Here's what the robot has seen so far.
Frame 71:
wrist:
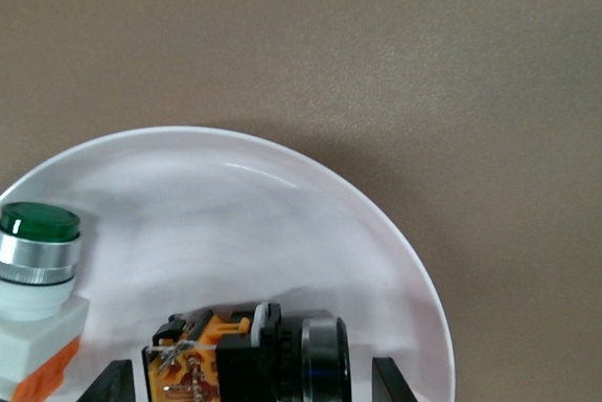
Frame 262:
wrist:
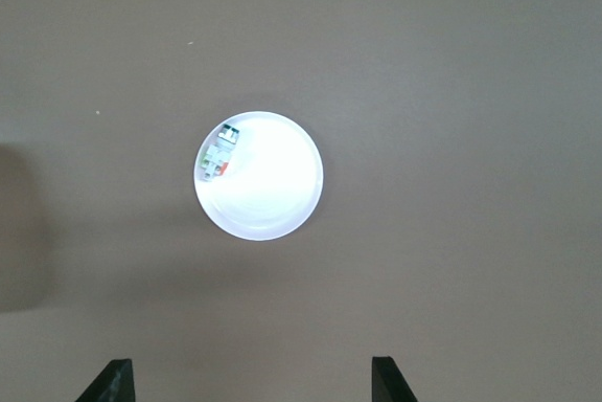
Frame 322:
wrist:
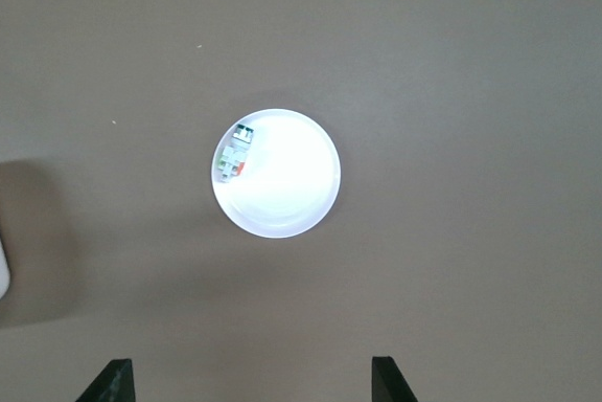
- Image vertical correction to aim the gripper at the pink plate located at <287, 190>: Up.
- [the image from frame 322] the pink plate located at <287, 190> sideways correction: Right by 28 mm.
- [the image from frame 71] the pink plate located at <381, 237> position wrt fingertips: Right by 46 mm / up by 55 mm / back by 18 mm.
